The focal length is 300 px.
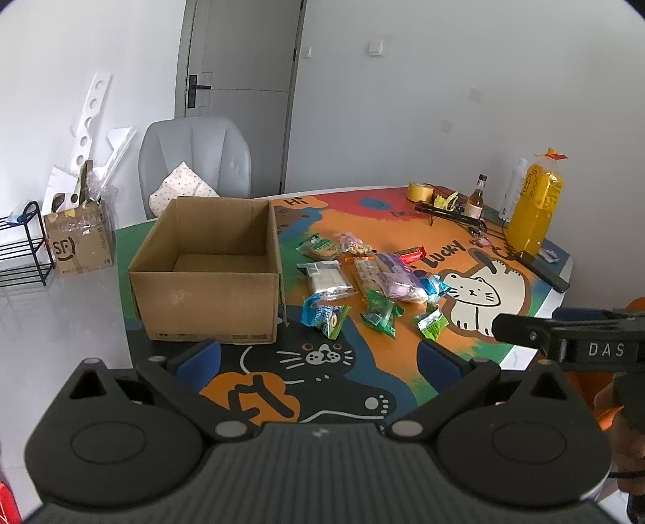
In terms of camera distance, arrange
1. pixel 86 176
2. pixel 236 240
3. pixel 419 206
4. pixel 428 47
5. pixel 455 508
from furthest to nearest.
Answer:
pixel 86 176 > pixel 428 47 > pixel 419 206 > pixel 236 240 > pixel 455 508

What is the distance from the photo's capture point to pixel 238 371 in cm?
29.4

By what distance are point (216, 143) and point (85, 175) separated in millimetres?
904

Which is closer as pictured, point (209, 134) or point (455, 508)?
point (455, 508)

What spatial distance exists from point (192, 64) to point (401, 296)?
1952mm

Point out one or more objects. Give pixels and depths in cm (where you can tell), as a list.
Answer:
- box [210, 277]: 26.9 cm
- table [523, 357]: 34.9 cm
- pale tiled floor [48, 322]
- taped courier carton [79, 246]: 134.1 cm
- grey padded chair [193, 157]: 109.5 cm
- cartoon cat mat [471, 294]: 47.5 cm

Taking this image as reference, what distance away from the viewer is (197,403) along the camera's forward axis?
0.067 meters

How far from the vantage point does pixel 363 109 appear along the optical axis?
1.471 metres

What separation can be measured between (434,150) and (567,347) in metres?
1.284

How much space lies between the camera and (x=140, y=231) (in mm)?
514

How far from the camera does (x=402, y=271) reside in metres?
0.446

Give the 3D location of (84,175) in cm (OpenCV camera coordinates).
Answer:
(-132.4, -53.5, 124.6)

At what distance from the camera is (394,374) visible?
1.037 ft

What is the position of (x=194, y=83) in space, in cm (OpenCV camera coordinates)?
(-80.7, -120.4, 154.6)

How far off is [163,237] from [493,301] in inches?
21.07

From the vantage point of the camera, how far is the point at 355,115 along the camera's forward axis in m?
1.531

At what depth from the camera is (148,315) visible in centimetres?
27.8

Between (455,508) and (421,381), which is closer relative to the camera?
(455,508)
